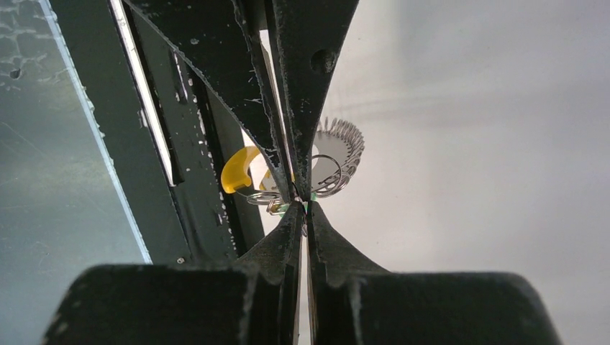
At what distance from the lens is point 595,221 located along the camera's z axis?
35.9 cm

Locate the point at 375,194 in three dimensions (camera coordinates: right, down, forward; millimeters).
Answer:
(78, 25, 360)

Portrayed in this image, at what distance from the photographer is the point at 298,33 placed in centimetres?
7.9

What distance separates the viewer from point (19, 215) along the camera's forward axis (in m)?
0.39

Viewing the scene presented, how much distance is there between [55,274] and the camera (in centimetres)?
42.8

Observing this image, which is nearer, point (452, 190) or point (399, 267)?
point (452, 190)

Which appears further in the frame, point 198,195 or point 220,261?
point 220,261

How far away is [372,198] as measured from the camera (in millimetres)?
362

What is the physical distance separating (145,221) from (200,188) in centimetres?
8.8

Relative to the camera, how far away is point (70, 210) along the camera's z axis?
1.267ft

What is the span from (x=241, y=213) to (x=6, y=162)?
28.4cm

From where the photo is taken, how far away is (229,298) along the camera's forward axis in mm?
32

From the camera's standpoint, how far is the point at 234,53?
81 mm

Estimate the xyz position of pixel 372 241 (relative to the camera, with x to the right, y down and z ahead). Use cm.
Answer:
(8.1, 8.6, 38.5)

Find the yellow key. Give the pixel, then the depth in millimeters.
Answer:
[238, 169], 196 millimeters

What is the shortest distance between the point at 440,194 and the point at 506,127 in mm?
97

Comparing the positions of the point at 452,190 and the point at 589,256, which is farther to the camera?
the point at 589,256

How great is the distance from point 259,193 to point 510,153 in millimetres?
295

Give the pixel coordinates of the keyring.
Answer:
[344,144]
